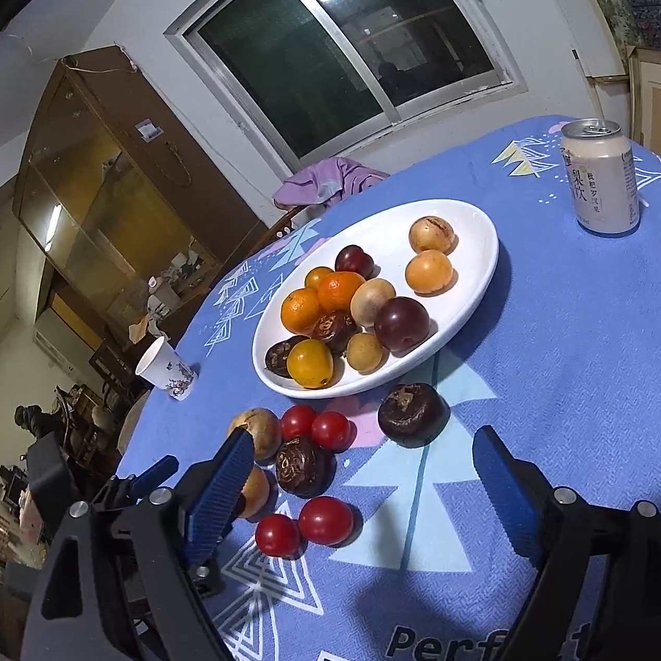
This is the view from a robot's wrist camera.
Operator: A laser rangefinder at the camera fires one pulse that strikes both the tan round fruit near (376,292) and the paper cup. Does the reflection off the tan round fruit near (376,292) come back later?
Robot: No.
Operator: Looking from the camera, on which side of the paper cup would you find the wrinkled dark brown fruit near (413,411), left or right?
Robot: Right.
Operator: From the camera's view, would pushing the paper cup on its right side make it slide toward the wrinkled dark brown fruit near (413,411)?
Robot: No.
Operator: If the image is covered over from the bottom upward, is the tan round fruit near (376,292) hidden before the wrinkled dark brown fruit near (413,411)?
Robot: No.
